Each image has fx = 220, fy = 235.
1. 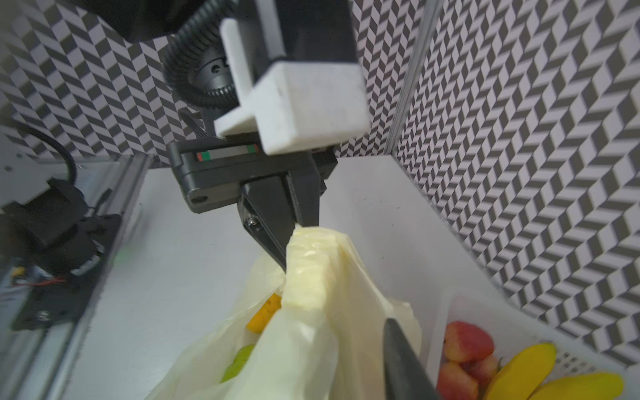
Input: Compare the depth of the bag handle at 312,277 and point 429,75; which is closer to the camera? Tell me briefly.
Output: The bag handle at 312,277 is closer to the camera.
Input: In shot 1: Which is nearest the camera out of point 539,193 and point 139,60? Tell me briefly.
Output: point 539,193
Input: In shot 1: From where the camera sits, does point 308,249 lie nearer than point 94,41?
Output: yes
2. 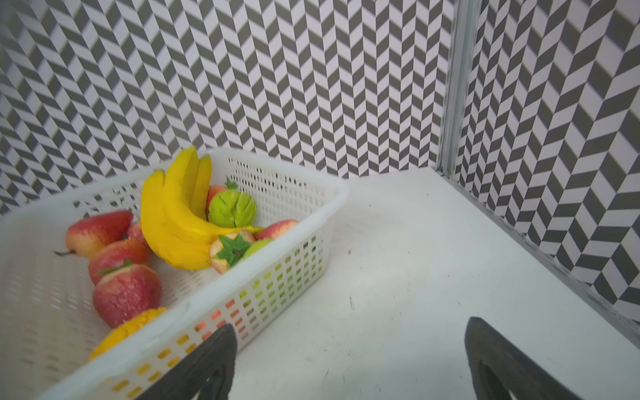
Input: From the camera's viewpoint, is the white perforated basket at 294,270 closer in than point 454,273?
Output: yes
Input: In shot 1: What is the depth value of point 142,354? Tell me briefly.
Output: I'd say 31.4 cm.
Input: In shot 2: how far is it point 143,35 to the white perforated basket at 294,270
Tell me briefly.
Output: My estimate is 46.6 cm.
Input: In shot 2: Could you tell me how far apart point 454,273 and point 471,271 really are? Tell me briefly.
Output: Approximately 2.2 cm.
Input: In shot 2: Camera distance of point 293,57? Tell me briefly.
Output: It's roughly 41.1 cm from the lens.
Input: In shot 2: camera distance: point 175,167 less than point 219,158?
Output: yes
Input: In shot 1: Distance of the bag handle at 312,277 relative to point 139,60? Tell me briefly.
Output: My estimate is 67.2 cm.
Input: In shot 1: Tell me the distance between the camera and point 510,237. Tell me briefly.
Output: That's 47.4 cm.
